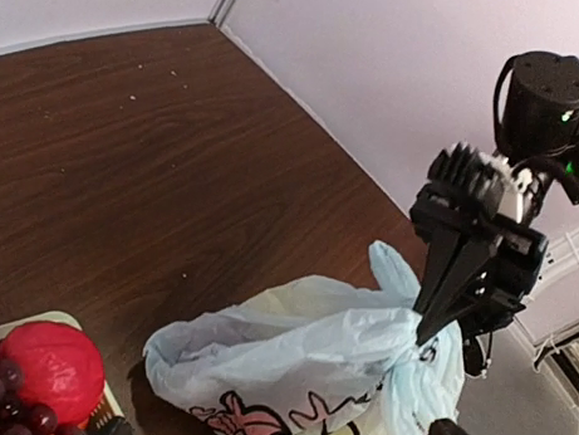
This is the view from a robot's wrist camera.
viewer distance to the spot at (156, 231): 47.1 cm
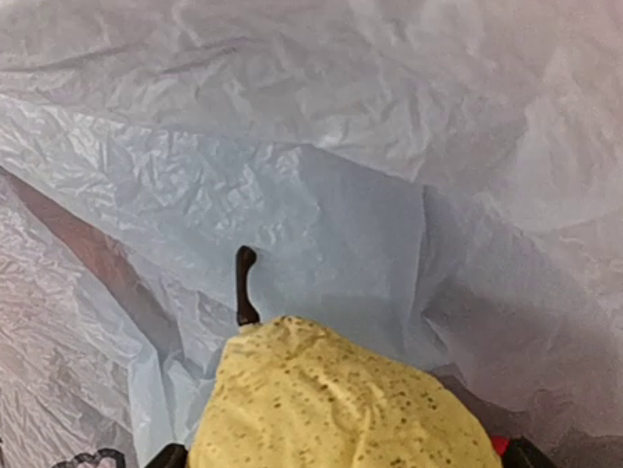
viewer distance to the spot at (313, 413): 7.4 cm
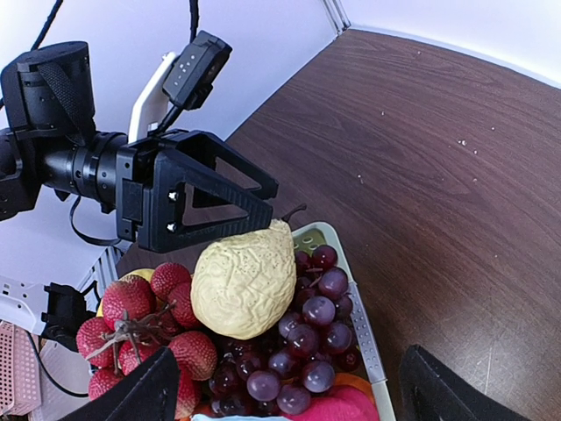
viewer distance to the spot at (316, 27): 58.2 cm
